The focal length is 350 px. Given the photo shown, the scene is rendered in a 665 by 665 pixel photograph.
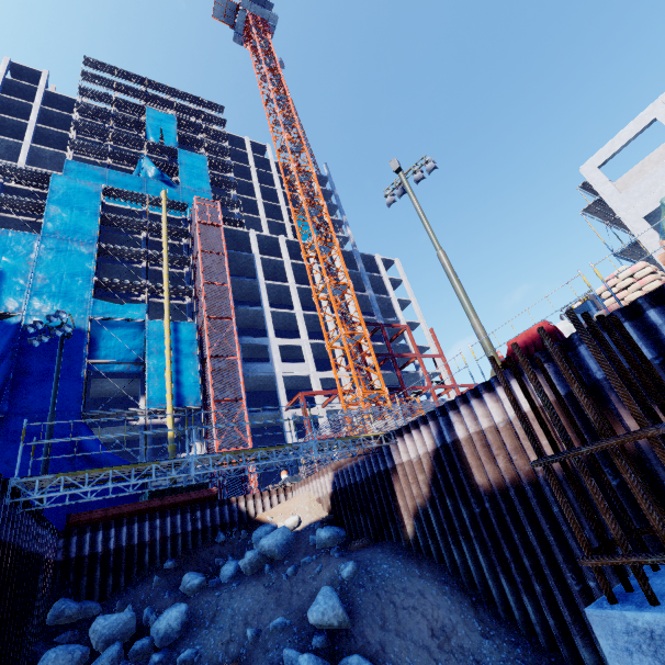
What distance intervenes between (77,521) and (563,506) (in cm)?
2169

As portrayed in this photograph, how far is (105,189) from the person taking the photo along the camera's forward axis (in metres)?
35.9

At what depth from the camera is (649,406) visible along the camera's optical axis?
4.72 ft

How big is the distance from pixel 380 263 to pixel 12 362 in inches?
1721

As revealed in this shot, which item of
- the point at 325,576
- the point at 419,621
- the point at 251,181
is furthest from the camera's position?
the point at 251,181

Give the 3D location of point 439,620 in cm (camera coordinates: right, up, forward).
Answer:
(311, -839, 1009)

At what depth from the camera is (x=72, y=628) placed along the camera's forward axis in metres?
13.7

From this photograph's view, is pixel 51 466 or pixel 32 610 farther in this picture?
pixel 51 466

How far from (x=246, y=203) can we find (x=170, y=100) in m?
19.8

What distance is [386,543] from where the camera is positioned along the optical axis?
13.9m

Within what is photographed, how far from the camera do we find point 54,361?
82.2 feet

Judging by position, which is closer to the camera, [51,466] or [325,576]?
[325,576]

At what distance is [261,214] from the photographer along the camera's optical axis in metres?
53.3

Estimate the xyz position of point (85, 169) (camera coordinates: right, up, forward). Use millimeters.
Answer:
(-28332, 18608, 40318)

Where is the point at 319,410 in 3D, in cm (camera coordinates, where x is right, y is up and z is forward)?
(-128, -795, 3530)

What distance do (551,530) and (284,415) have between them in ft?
86.6

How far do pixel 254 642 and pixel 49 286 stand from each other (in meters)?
29.1

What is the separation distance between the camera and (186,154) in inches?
1964

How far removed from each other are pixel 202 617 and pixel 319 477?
7.90m

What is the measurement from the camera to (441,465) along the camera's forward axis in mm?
12098

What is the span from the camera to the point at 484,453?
1064 centimetres

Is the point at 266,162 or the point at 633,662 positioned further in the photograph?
the point at 266,162

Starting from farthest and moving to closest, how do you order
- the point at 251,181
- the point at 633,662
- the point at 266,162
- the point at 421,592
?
the point at 266,162 → the point at 251,181 → the point at 421,592 → the point at 633,662
